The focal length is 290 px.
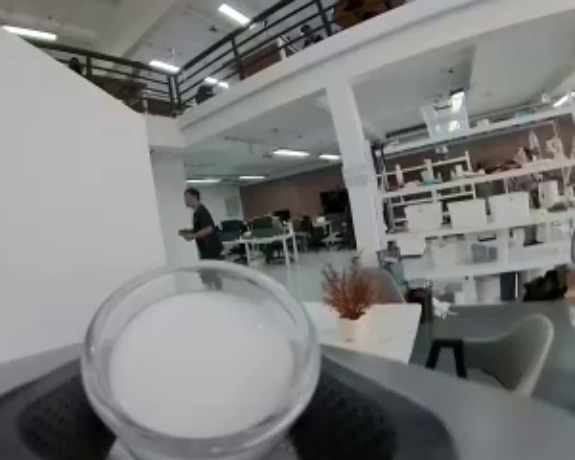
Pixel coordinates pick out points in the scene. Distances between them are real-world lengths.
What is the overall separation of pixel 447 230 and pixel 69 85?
318.2cm

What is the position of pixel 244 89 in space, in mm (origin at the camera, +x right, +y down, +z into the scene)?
(-457, -1703, 3263)

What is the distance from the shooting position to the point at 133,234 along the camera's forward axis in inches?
60.51

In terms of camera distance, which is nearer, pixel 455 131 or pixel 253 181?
pixel 455 131

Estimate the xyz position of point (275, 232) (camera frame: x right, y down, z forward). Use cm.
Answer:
(-26.2, 6.4, 640.5)

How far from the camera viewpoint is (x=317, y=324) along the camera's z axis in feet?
3.711

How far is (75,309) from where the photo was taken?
110.0cm

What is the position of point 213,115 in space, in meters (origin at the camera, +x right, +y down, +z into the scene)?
(-0.940, -1.543, 3.635)

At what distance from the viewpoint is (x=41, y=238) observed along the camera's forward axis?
98.4 cm

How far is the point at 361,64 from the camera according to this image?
2640 millimetres

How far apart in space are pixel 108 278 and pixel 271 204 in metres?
5.681

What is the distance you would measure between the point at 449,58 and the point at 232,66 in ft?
9.185

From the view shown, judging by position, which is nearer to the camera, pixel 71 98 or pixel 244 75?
pixel 71 98

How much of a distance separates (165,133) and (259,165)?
2899 millimetres

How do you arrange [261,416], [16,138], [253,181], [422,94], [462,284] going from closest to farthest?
[261,416] < [16,138] < [462,284] < [422,94] < [253,181]

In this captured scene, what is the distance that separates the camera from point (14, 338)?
815 millimetres

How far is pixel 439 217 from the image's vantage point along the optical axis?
2.774 meters

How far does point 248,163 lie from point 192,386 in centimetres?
619.0

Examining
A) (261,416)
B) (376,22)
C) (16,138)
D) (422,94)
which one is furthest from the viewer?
(422,94)

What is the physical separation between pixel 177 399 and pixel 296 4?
4.384 meters

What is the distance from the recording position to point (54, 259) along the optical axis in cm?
103.3

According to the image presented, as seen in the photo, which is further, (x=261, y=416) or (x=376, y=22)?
(x=376, y=22)

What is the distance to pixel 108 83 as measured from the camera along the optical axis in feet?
10.582
